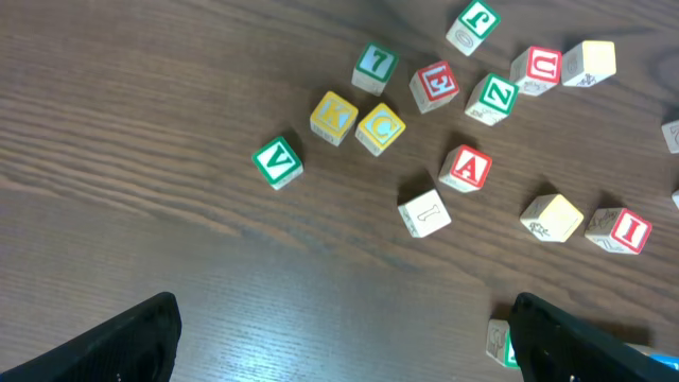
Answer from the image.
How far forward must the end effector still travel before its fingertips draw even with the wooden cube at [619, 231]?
17.4 centimetres

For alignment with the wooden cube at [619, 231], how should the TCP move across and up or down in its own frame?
right 23.5 centimetres and down 8.5 centimetres

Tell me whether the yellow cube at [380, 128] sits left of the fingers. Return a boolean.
false

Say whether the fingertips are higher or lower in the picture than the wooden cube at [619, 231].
lower

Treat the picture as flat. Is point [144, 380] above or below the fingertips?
below

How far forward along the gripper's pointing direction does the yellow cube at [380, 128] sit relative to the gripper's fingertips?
20.8 centimetres

